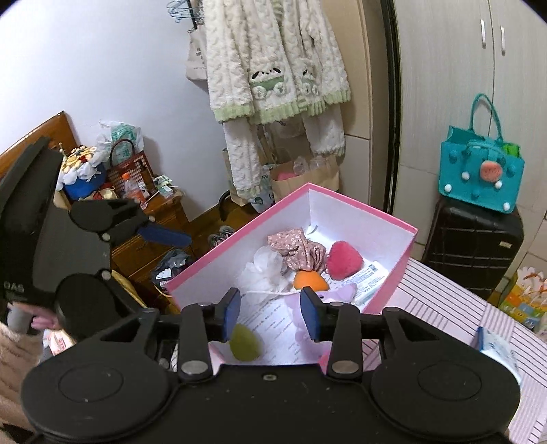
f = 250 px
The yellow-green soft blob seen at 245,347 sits 0.32 m from the camera.
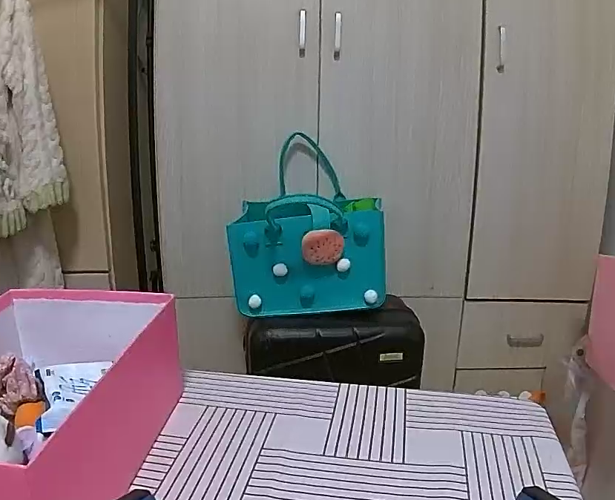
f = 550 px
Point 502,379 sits 1.35 m from the camera.
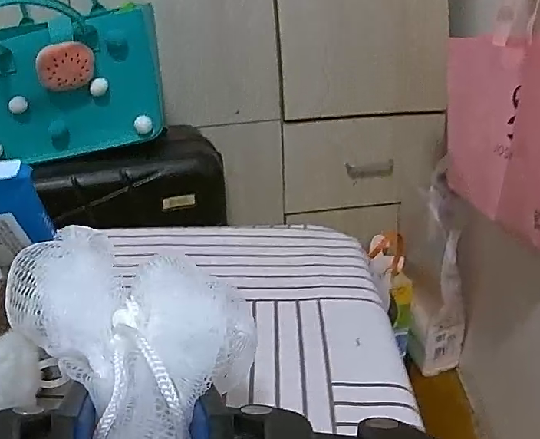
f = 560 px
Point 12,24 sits 0.86 m from the camera.
